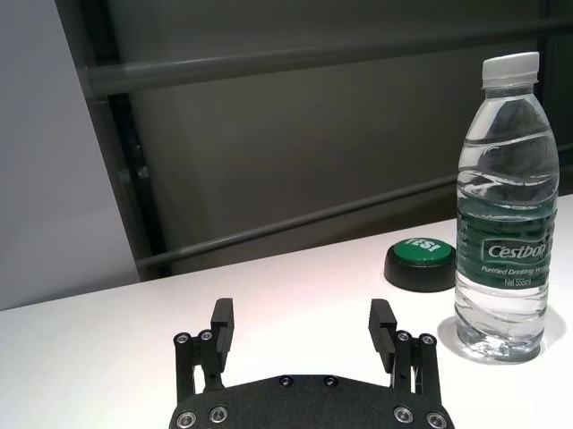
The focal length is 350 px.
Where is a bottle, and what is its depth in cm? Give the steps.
Position in the image: (506, 215)
Endpoints: (496, 361), (516, 54)
Apparent size = sqrt((516 - 496)^2 + (361 - 54)^2) = 308 px
Physical size: about 23.4 cm
Depth = focal length * physical size / apparent size = 350 * 23.4 / 308 = 26.6 cm
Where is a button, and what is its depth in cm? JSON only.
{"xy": [421, 263], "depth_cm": 38.1}
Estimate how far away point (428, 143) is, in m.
1.072
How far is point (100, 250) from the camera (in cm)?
54.4
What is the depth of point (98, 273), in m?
0.552
